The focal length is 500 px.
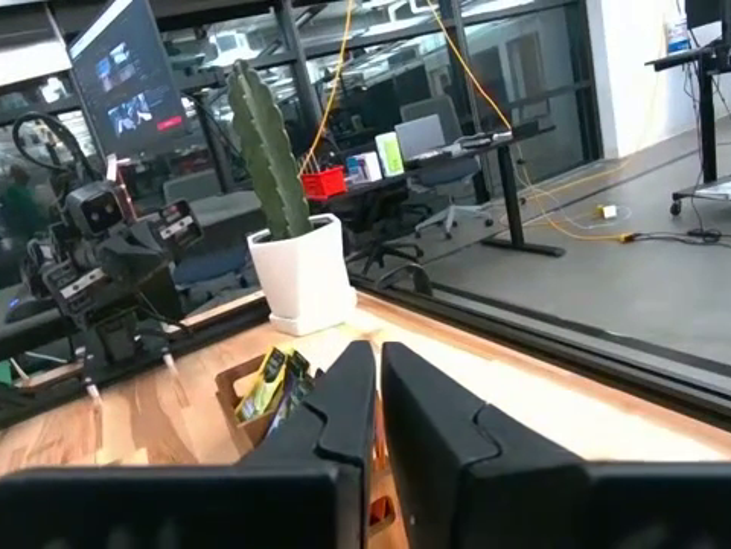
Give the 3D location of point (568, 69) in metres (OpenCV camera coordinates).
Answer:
(1.941, -1.969, 4.864)

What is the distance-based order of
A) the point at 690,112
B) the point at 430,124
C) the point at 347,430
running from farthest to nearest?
the point at 690,112 > the point at 430,124 > the point at 347,430

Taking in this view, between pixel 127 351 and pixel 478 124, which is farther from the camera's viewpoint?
pixel 478 124

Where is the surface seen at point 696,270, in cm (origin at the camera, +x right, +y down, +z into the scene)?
(161.0, -1.8, 250.5)

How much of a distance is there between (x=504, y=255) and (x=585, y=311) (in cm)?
106.8

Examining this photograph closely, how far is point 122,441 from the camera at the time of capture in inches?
19.91

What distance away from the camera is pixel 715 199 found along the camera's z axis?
309.7 centimetres

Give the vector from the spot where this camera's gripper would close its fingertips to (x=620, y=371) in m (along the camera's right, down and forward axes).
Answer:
(0.200, 0.059, 0.298)

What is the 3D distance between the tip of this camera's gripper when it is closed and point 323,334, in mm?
557

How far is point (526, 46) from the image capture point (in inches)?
182.16

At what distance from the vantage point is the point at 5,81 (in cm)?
294.8

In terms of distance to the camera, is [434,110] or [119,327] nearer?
[119,327]

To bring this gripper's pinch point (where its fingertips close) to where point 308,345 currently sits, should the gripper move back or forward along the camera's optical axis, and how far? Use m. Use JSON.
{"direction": "forward", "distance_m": 0.528}

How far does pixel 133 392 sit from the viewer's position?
0.618 metres

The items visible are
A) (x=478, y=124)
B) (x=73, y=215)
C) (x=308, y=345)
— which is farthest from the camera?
(x=478, y=124)

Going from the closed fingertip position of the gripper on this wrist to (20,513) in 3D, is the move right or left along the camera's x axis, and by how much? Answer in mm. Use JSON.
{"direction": "left", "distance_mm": 28}

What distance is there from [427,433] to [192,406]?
0.533m

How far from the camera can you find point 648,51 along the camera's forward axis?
4.832 m

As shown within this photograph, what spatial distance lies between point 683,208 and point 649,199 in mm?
327

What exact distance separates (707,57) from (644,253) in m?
1.175

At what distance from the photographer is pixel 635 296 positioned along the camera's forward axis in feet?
7.831

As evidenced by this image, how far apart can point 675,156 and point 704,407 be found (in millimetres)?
5129

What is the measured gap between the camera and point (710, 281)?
7.778ft

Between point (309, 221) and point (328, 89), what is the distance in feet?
11.649

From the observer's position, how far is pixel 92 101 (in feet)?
4.494

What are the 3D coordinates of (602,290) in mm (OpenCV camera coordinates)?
(1174, 81, 2539)
